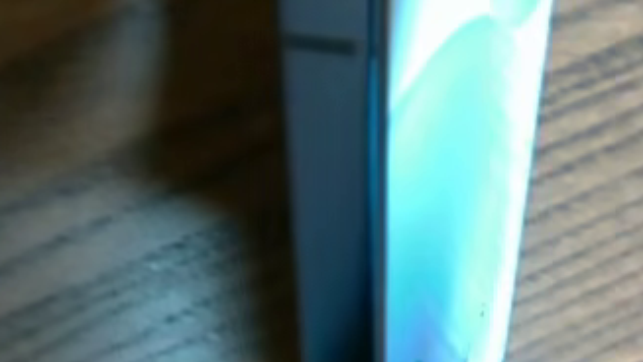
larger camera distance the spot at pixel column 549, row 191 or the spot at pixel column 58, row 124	the spot at pixel column 549, row 191
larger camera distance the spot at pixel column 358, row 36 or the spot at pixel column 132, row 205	the spot at pixel column 132, row 205
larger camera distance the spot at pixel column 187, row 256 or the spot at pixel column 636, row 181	the spot at pixel column 636, row 181
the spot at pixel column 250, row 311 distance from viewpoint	12cm
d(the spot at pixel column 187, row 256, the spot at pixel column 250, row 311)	2cm
